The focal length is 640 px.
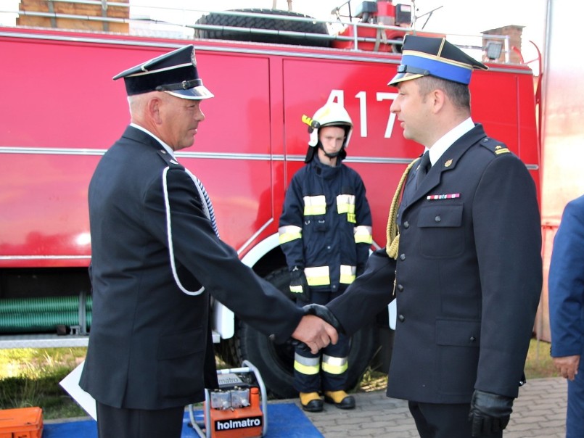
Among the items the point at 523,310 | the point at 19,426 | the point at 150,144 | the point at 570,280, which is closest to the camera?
the point at 523,310

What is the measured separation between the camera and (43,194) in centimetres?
406

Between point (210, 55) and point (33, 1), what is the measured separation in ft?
3.85

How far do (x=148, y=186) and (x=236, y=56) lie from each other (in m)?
2.54

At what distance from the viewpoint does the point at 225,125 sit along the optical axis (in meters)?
4.34

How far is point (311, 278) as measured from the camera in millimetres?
4405

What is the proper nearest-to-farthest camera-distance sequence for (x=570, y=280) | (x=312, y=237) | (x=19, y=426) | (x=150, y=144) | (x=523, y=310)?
(x=523, y=310)
(x=150, y=144)
(x=570, y=280)
(x=19, y=426)
(x=312, y=237)

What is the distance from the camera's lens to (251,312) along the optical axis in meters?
2.22

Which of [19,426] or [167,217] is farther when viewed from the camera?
[19,426]

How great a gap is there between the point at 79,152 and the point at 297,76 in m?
1.55

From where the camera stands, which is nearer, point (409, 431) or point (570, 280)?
point (570, 280)

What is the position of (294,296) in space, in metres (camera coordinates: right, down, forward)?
(0.02, 0.56, 4.66)

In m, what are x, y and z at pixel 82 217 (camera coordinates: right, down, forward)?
(-1.35, -0.01, 4.12)

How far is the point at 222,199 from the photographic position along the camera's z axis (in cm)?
434

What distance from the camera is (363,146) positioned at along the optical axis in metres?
4.65

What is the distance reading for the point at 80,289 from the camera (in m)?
4.56

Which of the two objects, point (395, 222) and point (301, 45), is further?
point (301, 45)

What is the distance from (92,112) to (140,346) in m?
2.46

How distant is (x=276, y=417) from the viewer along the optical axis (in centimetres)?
429

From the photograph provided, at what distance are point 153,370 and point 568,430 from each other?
219cm

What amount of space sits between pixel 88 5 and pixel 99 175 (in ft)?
8.30

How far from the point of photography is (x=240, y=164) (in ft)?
14.3

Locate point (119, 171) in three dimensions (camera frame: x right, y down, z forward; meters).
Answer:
(-0.57, -0.16, 2.11)
